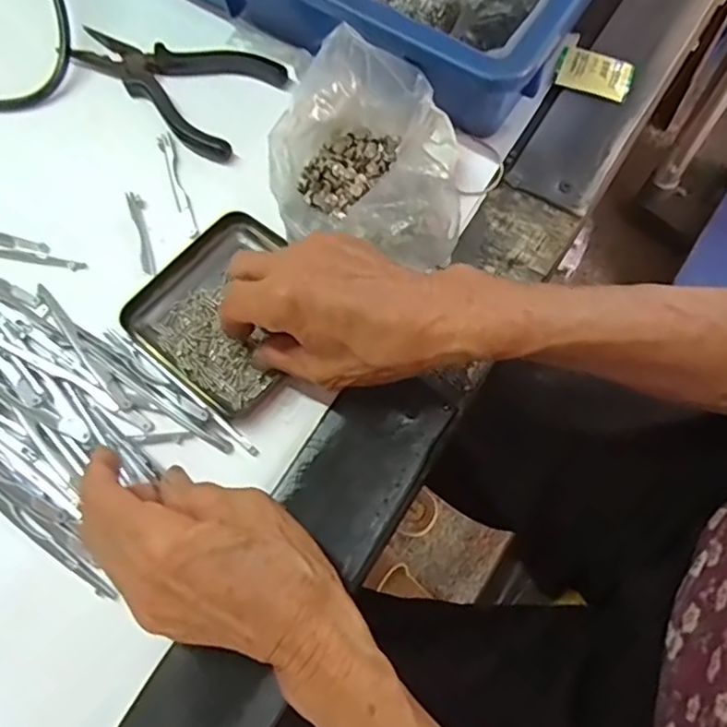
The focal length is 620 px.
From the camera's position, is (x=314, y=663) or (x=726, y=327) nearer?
(x=314, y=663)

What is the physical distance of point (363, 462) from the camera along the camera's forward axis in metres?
0.303

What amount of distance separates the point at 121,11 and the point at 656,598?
529mm

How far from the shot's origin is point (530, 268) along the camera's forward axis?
14.05 inches

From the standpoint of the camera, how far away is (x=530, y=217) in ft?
1.211

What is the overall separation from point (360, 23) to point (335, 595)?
0.983 ft

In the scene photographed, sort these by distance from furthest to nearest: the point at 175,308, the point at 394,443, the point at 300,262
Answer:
the point at 175,308 → the point at 394,443 → the point at 300,262

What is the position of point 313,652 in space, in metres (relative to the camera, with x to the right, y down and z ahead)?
(-0.019, 0.108, 0.232)

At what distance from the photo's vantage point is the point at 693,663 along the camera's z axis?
29.4 cm

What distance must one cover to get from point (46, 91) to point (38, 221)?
0.359 feet

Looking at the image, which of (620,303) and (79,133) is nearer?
(620,303)

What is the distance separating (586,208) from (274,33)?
25.0cm

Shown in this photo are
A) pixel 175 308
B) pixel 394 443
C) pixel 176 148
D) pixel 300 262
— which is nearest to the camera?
pixel 300 262

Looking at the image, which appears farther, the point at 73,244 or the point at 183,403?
the point at 73,244

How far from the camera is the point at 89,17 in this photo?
0.445 meters

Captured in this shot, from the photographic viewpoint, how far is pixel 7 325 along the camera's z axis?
0.350m

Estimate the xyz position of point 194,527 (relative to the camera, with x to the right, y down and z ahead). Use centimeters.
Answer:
(-6.5, 6.3, 23.7)

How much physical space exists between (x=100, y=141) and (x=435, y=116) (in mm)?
222

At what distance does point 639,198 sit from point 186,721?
1.090 m

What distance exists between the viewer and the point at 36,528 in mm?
306

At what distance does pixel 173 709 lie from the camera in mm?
265

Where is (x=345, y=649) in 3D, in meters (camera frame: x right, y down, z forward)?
(-0.007, 0.107, 0.232)

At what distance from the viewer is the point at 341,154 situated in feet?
1.240
